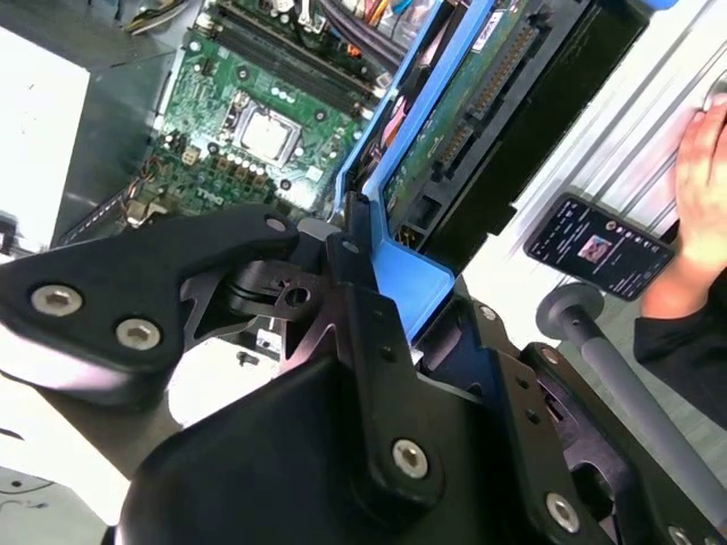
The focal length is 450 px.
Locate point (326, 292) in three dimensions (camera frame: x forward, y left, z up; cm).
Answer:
(10.8, 0.9, -0.5)

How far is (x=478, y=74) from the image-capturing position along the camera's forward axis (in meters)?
0.122

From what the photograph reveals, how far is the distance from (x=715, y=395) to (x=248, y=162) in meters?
0.614

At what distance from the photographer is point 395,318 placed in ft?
0.310

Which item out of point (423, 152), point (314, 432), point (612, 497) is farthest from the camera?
point (423, 152)

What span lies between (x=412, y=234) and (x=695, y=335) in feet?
1.927

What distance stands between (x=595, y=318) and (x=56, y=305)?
0.579 meters

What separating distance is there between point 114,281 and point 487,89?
0.329 feet

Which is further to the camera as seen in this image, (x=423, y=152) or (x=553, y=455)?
(x=423, y=152)

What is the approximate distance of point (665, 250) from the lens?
493 mm

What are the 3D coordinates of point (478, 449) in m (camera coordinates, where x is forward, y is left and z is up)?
(0.082, -0.021, -0.033)

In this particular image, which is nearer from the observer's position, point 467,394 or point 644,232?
point 467,394

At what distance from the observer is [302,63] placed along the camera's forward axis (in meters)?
0.378

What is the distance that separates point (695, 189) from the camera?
17.12 inches

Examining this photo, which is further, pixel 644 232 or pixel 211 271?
pixel 644 232

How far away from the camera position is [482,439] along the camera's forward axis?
0.085 m

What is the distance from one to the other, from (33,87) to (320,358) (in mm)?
282

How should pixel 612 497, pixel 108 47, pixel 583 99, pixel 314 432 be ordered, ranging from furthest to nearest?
pixel 108 47
pixel 583 99
pixel 612 497
pixel 314 432

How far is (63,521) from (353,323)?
2431 millimetres

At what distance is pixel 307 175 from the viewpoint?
43.4cm

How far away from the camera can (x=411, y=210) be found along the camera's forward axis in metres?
0.133

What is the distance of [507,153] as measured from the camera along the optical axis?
0.395ft

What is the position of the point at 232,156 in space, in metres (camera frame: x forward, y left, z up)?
(0.416, 0.121, 0.106)
